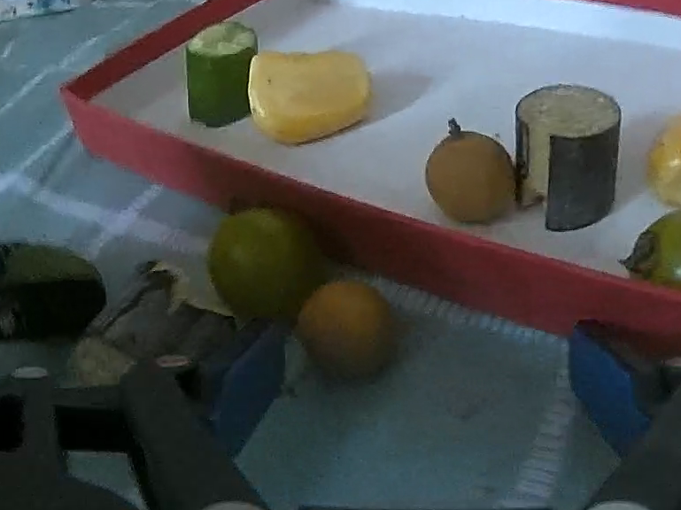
Q: check: width of the small round brown-orange fruit at (344, 320) < 0.01 meters?
A: no
Q: Between the tray and the small brown round fruit at (468, 169), which is further from where the shot was taken? Answer in a sentence.
A: Of the small brown round fruit at (468, 169) and the tray, the one sitting further away is the tray.
Q: Judging from the image, how far is the tray at (452, 37) from the small brown round fruit at (468, 169)? Answer in a sentence.
A: The vector from the tray at (452, 37) to the small brown round fruit at (468, 169) has a length of 0.144 meters.
